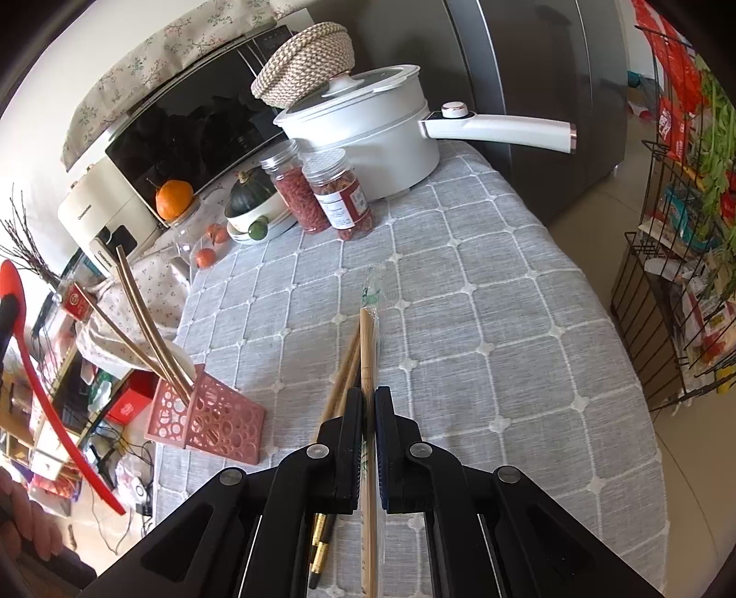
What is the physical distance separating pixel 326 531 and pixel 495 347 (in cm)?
21.8

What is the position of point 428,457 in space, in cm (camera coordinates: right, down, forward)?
(1.6, 3.7, 7.2)

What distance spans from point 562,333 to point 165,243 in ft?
2.443

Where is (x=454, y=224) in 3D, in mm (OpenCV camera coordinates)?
(105, -123, 327)

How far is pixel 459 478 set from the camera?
6.3cm

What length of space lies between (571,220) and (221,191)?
35.12 inches

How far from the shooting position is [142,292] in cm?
52.0

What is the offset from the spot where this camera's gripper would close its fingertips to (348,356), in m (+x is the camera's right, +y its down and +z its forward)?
(-0.022, -0.004, 0.149)

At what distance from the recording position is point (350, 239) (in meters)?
0.377

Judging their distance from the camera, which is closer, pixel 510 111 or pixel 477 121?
pixel 477 121

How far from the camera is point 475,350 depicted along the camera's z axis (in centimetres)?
23.9

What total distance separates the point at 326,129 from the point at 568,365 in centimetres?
37.0

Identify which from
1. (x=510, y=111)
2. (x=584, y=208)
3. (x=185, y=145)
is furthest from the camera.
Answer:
(x=584, y=208)

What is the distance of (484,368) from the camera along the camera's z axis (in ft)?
0.746

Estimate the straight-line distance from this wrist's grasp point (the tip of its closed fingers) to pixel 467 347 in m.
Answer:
0.144

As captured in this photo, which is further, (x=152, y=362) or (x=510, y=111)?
(x=510, y=111)

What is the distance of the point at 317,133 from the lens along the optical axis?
300 mm

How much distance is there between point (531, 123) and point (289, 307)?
0.386 meters

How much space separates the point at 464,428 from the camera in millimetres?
207

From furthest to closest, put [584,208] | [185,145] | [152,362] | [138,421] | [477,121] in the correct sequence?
[138,421], [584,208], [185,145], [477,121], [152,362]

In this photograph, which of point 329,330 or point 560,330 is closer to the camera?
point 560,330

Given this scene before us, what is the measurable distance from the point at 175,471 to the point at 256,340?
22.1 cm

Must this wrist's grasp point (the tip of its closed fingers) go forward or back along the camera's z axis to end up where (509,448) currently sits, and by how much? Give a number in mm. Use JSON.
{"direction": "forward", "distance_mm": 55}

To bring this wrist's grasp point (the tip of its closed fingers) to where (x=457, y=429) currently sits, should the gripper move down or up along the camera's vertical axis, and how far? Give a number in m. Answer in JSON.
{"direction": "down", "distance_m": 0.048}

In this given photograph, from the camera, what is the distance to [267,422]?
10.76 inches

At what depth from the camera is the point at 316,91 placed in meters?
0.300

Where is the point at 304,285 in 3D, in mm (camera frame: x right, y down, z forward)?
(-86, -50, 363)
